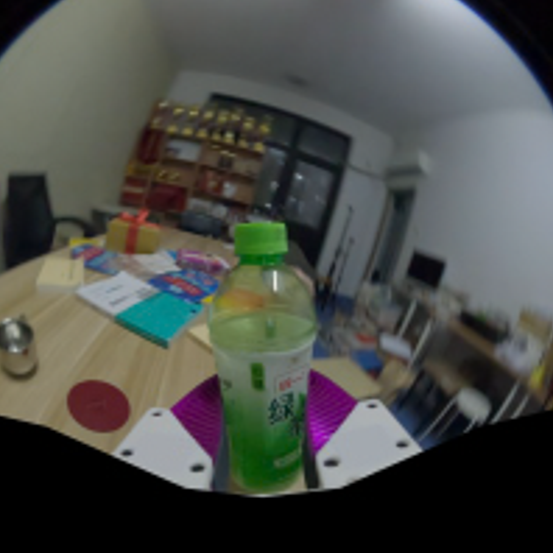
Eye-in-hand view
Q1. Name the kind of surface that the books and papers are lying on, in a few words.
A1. A light wooden table

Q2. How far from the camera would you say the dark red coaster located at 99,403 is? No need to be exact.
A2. The dark red coaster located at 99,403 appears at a camera distance of 0.2m.

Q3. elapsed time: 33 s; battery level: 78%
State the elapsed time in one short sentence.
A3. The elapsed time is 33 seconds.

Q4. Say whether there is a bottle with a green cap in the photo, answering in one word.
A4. Yes

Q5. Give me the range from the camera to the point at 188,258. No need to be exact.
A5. The point at 188,258 sits 0.8m from the camera.

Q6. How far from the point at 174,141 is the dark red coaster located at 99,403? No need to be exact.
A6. In the real scene, the dark red coaster located at 99,403 and the point at 174,141 are separated by 3.3m, point to point.

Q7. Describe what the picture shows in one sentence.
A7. A green-capped drink bottle stands between the jaws of a gripper, with a wooden table of books and papers, a shelving unit and a cluttered desk in the room behind it.

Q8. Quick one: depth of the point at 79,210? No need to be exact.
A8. The distance from the camera to the point at 79,210 comes out to 1.7m.

